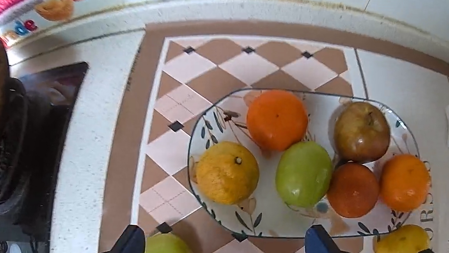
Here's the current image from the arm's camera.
Which horizontal direction does the yellow fruit near (227, 170) take toward the green fruit near (305, 166) in this image, right or left? Answer: right
In the wrist camera's frame, what's the left/right, up/down and forward/back translation from the green fruit near (305, 166) to the plate near (264, 214)? Answer: 0.029 metres to the left, 0.049 metres down and 0.040 metres forward
With the gripper camera view in mind, would the yellow fruit near (227, 170) be narrower than 0.036 metres? Reply YES or NO. Answer: NO
Which way, up or down in the image, would the yellow fruit near (227, 170) have to slide to end up at the plate near (264, 214)? Answer: down
